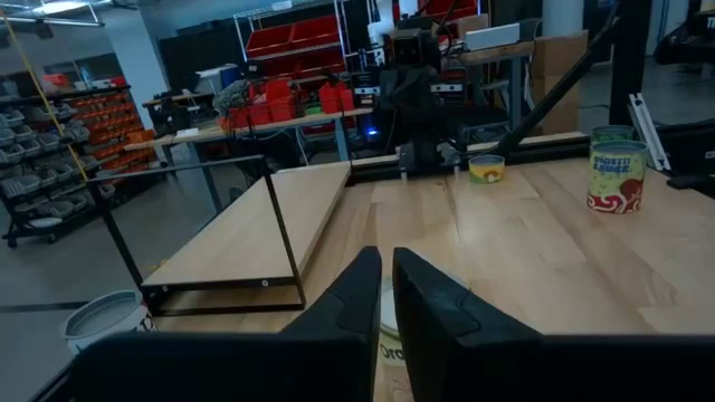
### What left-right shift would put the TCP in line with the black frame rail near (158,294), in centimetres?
25.7 cm to the left

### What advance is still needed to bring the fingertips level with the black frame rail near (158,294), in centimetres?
27.7 cm

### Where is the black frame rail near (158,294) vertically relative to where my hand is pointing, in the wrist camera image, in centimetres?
19.7 cm down

